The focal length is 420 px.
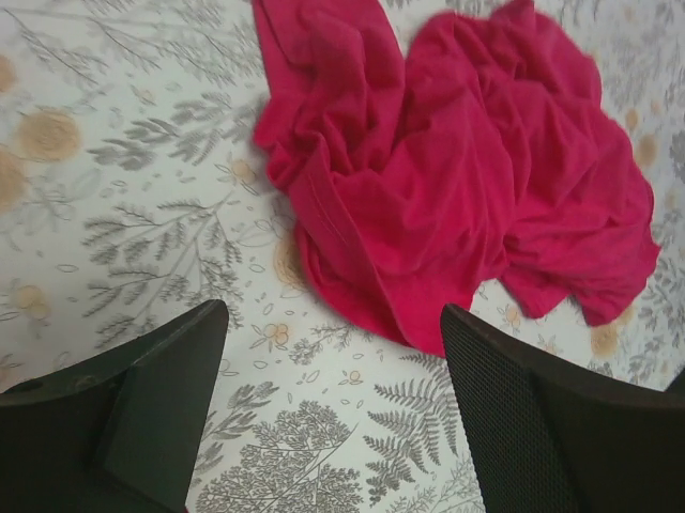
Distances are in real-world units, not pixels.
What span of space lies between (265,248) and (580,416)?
0.242 m

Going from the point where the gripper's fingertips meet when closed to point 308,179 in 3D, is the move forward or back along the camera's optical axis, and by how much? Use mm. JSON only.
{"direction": "forward", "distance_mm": 119}

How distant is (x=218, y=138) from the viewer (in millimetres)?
280

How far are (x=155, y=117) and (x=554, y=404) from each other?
0.273m

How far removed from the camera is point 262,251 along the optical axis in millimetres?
288

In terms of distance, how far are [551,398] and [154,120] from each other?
0.271 m

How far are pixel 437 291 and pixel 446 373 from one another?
2.83 inches

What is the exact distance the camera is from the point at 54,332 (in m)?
0.241

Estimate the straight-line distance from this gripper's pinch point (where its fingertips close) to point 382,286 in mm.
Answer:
126

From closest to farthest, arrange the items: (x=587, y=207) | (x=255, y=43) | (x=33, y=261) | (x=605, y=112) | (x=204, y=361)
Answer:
1. (x=204, y=361)
2. (x=33, y=261)
3. (x=255, y=43)
4. (x=587, y=207)
5. (x=605, y=112)

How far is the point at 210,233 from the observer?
27.6 cm

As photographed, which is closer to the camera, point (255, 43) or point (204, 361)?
point (204, 361)

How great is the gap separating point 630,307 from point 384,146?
0.330 metres

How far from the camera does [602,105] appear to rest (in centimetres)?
42.5

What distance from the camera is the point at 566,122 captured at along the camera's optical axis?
35.7 centimetres

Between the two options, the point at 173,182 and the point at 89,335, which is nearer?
the point at 89,335

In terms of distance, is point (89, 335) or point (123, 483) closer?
point (123, 483)

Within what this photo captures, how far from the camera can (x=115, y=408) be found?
0.252ft

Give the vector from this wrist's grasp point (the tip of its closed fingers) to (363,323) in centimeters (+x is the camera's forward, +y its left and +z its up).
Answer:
(15.1, -2.2, -2.7)

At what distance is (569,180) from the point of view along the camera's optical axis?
1.136 ft

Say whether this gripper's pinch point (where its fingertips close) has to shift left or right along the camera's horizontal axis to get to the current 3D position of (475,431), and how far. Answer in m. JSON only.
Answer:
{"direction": "right", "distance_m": 0.040}

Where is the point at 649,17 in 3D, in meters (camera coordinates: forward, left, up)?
(0.459, -0.348, 0.268)

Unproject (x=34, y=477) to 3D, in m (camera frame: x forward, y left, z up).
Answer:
(0.060, 0.043, -0.031)

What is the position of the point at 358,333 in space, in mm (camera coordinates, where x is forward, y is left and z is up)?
(312, -18, -55)

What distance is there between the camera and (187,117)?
10.76 inches

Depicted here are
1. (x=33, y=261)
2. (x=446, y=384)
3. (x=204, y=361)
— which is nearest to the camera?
(x=204, y=361)

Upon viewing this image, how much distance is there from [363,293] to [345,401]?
0.082 metres
